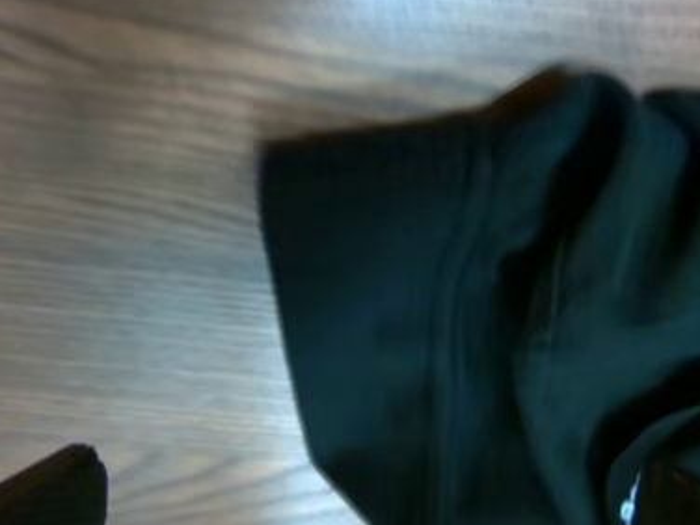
Compare the depth of pixel (34, 164) and pixel (8, 427). Which is farther?
A) pixel (8, 427)
B) pixel (34, 164)
A
What's the as-the-crow-flies distance from pixel (8, 427) to pixel (34, 164)?
A) 10.9 centimeters
B) 6.4 centimeters
C) 3.7 centimeters
A
Judging from the image, how far is pixel (380, 399) from pixel (188, 365)?
A) 7.1 centimeters
B) 23.8 centimeters
C) 43.6 centimeters
D) 13.0 centimeters
A
Please report the distance between the lens and pixel (686, 77).
A) 30.0 centimeters
B) 18.1 centimeters
B
Is pixel (380, 399) less than 13 centimeters from the camera?
A) Yes
B) No
B
